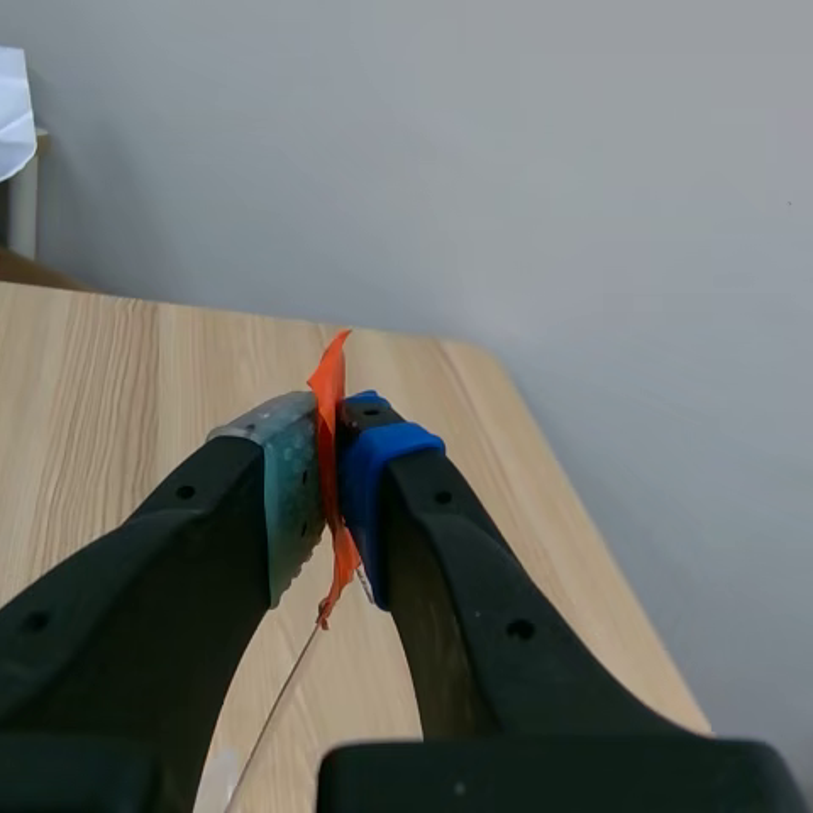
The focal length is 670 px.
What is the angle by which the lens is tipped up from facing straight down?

Around 54°.

